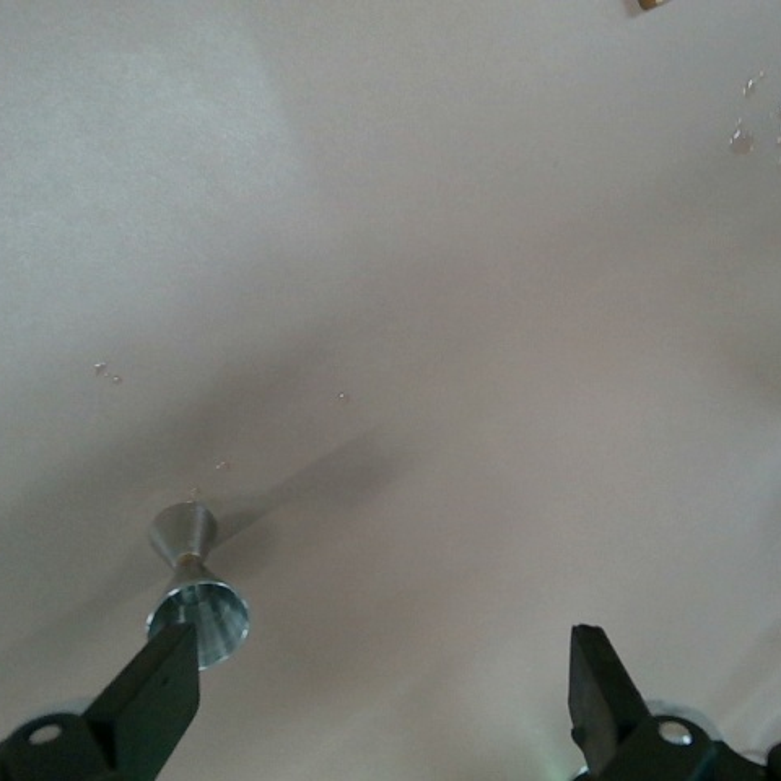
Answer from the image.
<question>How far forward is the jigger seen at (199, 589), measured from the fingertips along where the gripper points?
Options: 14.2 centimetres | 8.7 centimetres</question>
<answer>14.2 centimetres</answer>
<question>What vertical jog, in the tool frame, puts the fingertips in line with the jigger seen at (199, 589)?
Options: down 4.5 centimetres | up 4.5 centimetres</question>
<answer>down 4.5 centimetres</answer>
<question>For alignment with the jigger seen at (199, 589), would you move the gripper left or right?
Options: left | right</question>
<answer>left</answer>
